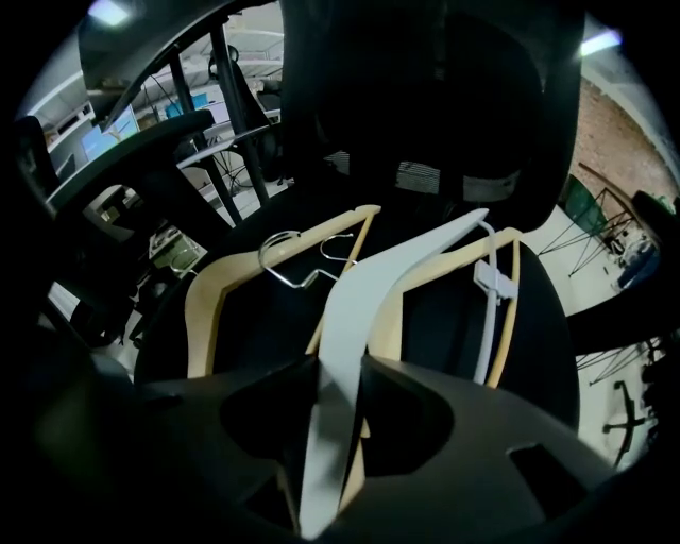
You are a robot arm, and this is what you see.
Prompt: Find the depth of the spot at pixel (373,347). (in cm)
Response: 11.4 centimeters

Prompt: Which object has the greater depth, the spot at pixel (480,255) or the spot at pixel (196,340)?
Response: The spot at pixel (480,255)

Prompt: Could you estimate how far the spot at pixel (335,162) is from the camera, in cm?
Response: 26.2 centimeters

